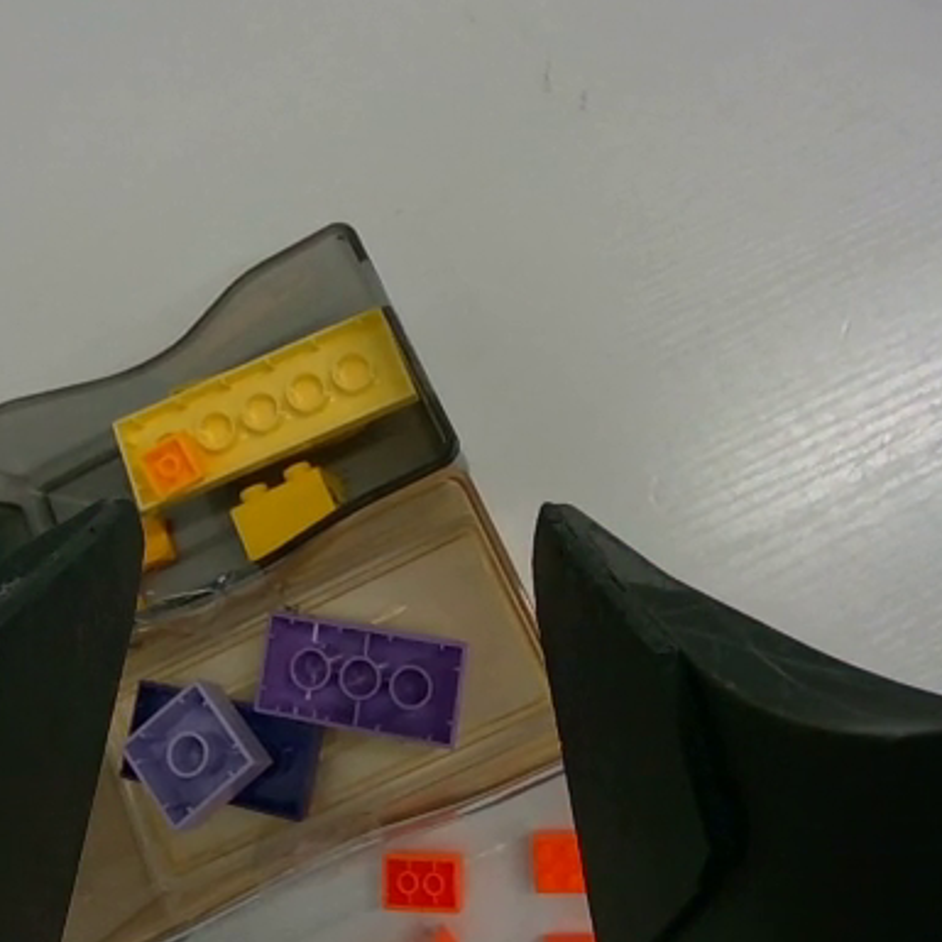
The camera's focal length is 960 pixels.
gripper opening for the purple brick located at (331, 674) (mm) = 31
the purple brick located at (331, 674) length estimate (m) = 0.061
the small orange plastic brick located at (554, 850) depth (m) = 0.290
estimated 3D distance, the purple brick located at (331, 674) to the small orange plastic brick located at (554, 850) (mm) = 86
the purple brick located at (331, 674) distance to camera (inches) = 11.6
